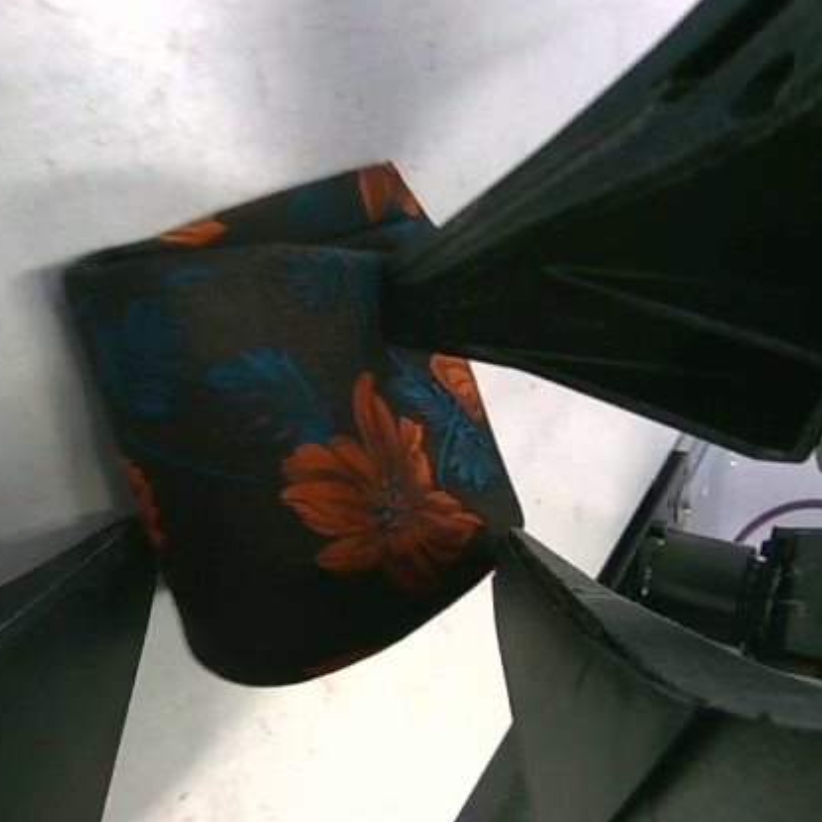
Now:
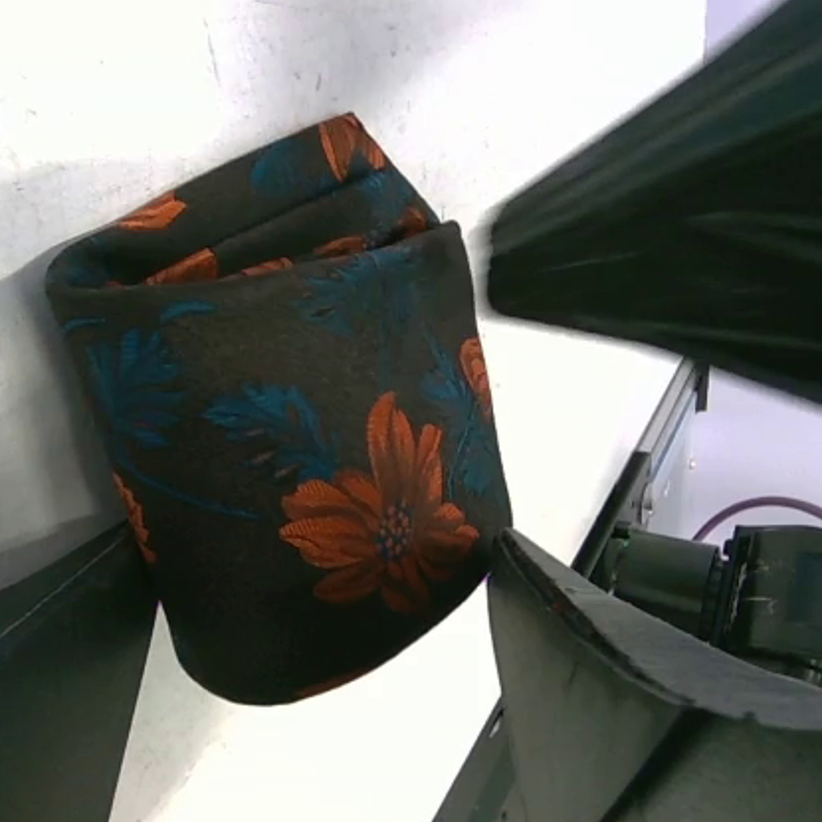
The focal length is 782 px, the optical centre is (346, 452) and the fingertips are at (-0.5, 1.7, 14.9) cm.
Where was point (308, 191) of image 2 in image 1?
[341, 227]
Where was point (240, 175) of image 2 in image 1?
[281, 206]
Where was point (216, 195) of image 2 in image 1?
[256, 220]
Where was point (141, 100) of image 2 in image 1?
[194, 123]
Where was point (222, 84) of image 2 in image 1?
[269, 107]
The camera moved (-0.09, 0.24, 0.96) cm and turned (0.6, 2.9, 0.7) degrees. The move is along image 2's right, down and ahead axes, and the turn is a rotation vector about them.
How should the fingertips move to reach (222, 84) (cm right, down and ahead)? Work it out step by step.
In image 1: (269, 107)
Lens distortion: small
With the camera's turn undone = (269, 107) rotated by (-0.6, -2.9, -0.7) degrees = (225, 116)
Shift in y = 116 − 84 = 32 px
Pixels from centre = 116 − 452 = -336 px
Depth = (focal length × move down − pixels from centre × move ahead) ÷ shift = (782 × 0.24 − (-336) × 0.96) ÷ 32 = (187.68 − (-322.56)) ÷ 32 = 510.24 ÷ 32 = 15.9 cm
Right of the camera = (x − centre x) × depth ÷ focal length = (222 − 346) × 15.9 ÷ 782 = -2.5 cm
Down from the camera = (y − centre y) × depth ÷ focal length = (84 − 452) × 15.9 ÷ 782 = -7.5 cm
Offset = (right, down, depth) − fingertips = (-2.5, -7.5, 15.9) − (-0.5, 1.7, 14.9) = (-2.0, -9.2, 1.0) cm
Between the fingers? no
